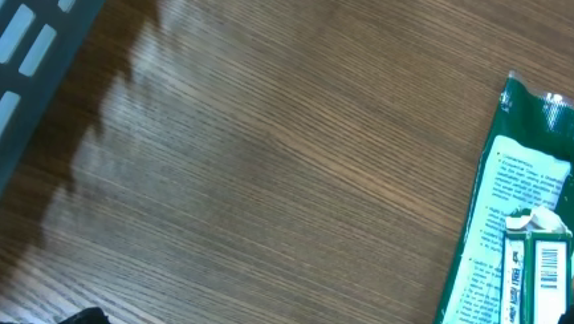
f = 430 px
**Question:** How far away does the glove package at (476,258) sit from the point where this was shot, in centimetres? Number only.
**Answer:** 24.6

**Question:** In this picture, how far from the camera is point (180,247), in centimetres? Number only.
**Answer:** 26.2

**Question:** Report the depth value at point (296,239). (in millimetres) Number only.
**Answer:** 262

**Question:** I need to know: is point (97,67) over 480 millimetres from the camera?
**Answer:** no

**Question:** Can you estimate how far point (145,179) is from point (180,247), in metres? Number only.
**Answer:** 0.046

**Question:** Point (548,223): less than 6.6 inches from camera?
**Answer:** no

